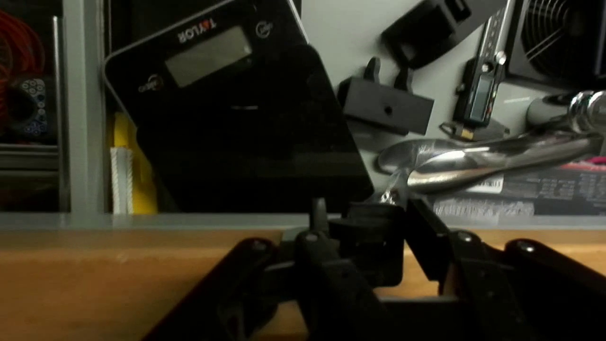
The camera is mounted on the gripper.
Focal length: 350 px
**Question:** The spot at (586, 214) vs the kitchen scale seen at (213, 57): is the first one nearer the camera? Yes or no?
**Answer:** no

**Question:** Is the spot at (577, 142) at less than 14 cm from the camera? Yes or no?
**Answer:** no

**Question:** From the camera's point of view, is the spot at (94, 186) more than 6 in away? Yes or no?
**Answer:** yes

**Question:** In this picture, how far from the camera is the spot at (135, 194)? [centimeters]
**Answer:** ~28.0 cm

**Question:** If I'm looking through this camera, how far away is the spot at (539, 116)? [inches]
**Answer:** ~13.6 in

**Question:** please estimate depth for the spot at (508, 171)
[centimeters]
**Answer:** ~31.1 cm

